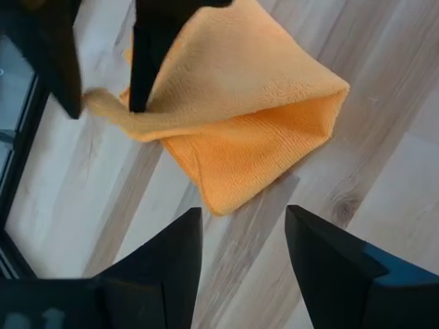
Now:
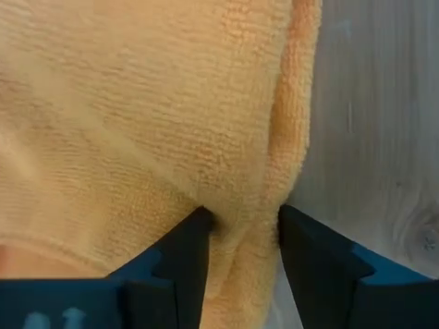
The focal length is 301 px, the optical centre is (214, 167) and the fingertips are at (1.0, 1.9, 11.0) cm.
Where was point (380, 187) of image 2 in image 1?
[341, 175]
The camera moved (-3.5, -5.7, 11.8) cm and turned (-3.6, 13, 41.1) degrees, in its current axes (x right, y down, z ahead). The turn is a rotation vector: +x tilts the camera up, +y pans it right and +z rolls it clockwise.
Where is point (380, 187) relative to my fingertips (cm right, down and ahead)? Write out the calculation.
In image 1: (341, 175)
Lens distortion: small
With the camera's turn undone = (341, 175) rotated by (3.6, -13, -41.1) degrees = (242, 99)
Disparity in x = 242 - 380 = -138 px
Pixels from centre = 242 - 214 = 28 px
Depth = (focal length · move right - pixels from centre · move ahead) / disparity = (301 · (-3.5) - 28 · 11.8) / (-138) = (-1053.5 - 330.4) / (-138) = -1383.9 / (-138) = 10.0 cm
Right of the camera = (x - centre x) · depth / focal length = (380 - 214) · 10.0 / 301 = 5.5 cm
Down from the camera = (y - centre y) · depth / focal length = (187 - 167) · 10.0 / 301 = 0.7 cm
Offset = (right, down, depth) - fingertips = (5.5, 0.7, 10.0) - (1.0, 1.9, 11.0) = (4.5, -1.2, -1.0) cm
Between the fingers? maybe
